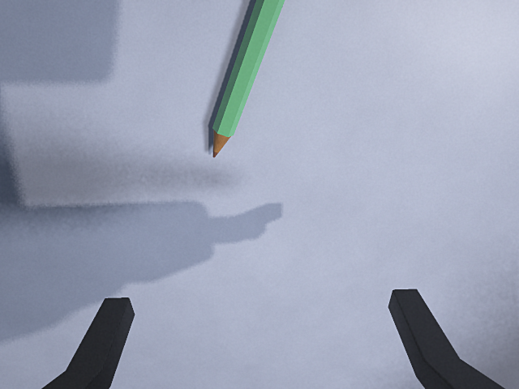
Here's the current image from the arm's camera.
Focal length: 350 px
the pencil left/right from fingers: left 5 mm
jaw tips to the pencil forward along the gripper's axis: 68 mm
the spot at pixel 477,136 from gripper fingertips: 138 mm
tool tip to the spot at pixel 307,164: 82 mm
